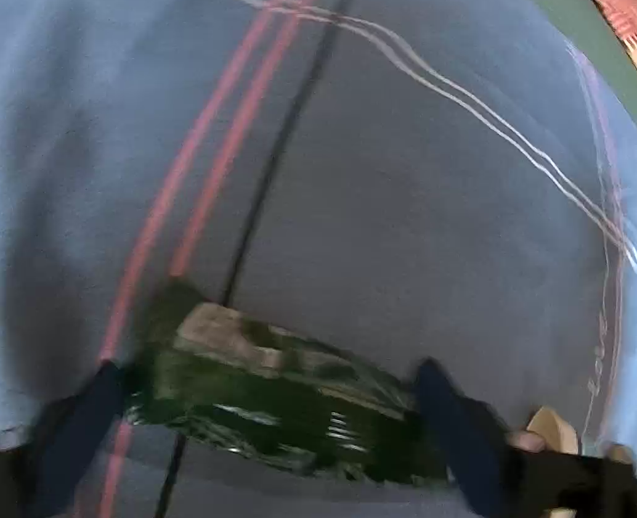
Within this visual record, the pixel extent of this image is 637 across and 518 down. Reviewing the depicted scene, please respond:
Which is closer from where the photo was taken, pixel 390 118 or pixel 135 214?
pixel 135 214

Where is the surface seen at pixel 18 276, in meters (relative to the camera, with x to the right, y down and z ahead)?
(-0.098, 0.006, 0.096)

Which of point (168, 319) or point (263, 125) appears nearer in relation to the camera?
point (168, 319)

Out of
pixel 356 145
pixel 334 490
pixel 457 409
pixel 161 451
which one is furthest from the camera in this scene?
pixel 356 145

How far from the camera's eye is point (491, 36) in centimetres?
24.6

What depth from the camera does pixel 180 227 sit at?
12.6 cm

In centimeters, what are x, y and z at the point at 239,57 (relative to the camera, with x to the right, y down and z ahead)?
(-3.2, -8.9, 14.7)

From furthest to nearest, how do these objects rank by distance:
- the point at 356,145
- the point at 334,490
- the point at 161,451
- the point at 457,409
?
the point at 356,145 > the point at 334,490 > the point at 161,451 > the point at 457,409

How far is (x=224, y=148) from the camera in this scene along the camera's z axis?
0.14 m

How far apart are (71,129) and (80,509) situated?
14.1 cm

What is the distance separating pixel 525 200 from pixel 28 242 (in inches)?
10.12

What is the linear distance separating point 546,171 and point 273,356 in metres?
0.24

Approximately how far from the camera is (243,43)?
149mm

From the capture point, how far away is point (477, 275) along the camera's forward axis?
0.18 m

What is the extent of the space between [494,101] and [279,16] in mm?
152

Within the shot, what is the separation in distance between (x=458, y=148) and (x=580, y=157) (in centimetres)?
17.3

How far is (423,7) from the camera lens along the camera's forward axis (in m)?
0.22

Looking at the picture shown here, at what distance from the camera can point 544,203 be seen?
0.729 ft

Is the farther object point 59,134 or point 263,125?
point 263,125

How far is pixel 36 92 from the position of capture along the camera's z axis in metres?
0.10

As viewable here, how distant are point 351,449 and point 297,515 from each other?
0.06 metres

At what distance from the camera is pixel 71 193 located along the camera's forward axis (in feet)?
0.36

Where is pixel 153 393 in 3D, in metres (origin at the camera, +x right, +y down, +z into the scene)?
(-0.044, 0.037, 0.091)
